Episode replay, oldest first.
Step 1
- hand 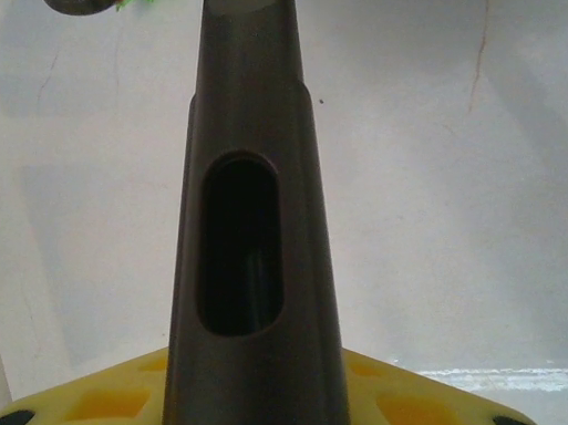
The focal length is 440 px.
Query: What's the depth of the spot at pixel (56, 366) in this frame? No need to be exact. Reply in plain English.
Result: I'd estimate 52 centimeters.
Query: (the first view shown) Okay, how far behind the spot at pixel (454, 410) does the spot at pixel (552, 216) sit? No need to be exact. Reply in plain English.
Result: Approximately 10 centimeters.
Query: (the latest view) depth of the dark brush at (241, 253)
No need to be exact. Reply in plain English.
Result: Roughly 6 centimeters from the viewpoint.
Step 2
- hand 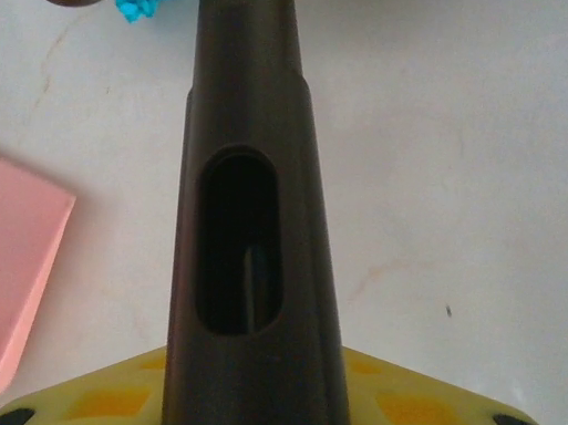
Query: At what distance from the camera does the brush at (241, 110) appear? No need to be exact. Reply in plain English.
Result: I'd say 7 centimeters.
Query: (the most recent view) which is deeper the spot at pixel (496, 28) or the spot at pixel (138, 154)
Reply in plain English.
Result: My answer is the spot at pixel (138, 154).
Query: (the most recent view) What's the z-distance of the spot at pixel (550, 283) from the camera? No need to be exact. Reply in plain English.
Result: Somewhere near 17 centimeters.
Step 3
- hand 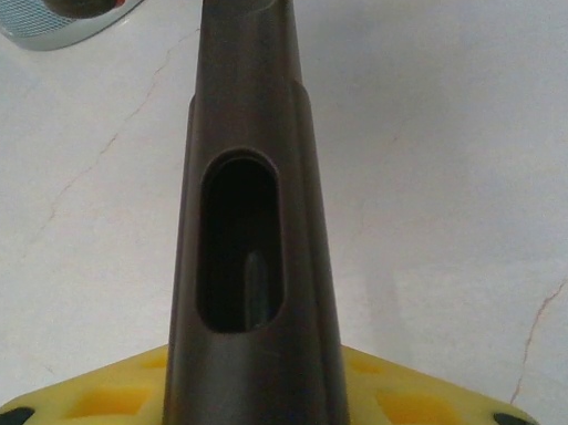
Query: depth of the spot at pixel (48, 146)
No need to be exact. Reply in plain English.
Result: The camera is 30 centimeters from the spot at pixel (48, 146).
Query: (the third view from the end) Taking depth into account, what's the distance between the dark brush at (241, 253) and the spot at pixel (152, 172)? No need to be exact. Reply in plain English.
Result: It's about 28 centimeters.
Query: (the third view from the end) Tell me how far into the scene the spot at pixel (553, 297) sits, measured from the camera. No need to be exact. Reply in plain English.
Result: 17 centimeters or so.
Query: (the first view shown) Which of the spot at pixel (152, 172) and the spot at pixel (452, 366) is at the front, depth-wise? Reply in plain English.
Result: The spot at pixel (452, 366), by the look of it.
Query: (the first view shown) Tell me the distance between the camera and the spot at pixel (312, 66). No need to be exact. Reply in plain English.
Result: 22 centimeters.
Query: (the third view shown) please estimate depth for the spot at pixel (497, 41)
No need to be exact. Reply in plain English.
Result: Maybe 22 centimeters.
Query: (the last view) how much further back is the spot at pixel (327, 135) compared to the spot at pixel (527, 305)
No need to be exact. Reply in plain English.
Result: Around 6 centimeters deeper.
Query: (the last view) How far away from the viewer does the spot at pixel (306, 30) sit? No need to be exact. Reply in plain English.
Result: 26 centimeters, roughly.
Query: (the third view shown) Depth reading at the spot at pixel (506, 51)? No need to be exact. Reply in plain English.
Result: Roughly 22 centimeters from the viewpoint.
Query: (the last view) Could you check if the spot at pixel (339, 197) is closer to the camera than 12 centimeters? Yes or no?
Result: no
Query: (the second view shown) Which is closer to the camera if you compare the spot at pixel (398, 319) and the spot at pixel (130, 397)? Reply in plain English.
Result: The spot at pixel (130, 397) is closer.
